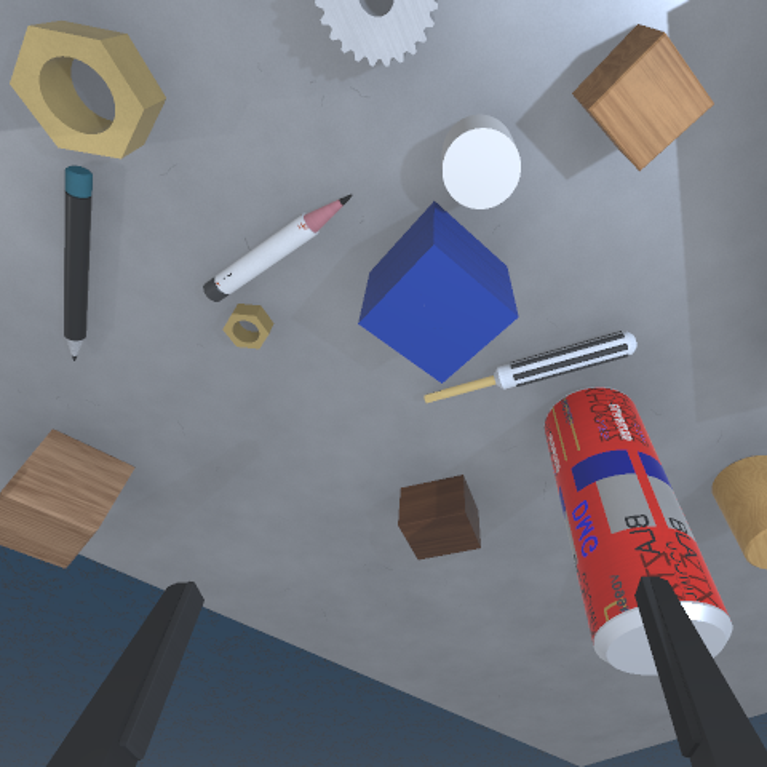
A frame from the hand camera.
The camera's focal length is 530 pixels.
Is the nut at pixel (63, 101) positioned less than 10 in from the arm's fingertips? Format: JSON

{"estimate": true}

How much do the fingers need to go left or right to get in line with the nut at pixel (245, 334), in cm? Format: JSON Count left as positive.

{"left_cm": 9.5}

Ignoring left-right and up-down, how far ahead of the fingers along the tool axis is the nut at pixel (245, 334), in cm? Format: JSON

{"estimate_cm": 15.8}

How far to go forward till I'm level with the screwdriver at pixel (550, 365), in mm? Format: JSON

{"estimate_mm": 153}

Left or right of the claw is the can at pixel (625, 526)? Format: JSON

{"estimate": "right"}

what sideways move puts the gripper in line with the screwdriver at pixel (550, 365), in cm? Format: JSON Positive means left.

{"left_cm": -6.0}

